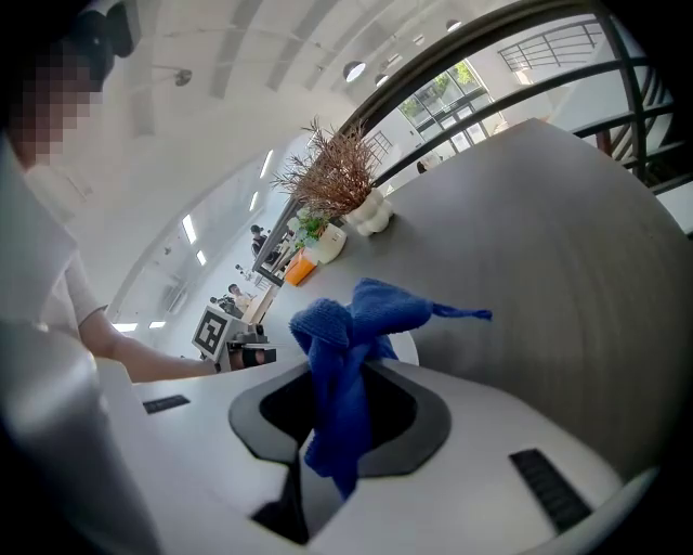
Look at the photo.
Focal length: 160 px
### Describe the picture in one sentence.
A gripper holds a blue cloth over a grey table with potted plants, in a bright white room with a person at the left.

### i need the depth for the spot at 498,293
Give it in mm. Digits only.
130

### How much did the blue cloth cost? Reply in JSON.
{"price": null, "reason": "The cost of the cloth can't be told from the photo."}

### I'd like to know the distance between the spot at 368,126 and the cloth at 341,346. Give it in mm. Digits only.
624

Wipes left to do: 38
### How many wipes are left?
38 wipes

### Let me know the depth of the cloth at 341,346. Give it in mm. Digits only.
86

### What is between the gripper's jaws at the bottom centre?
It is a blue cloth.

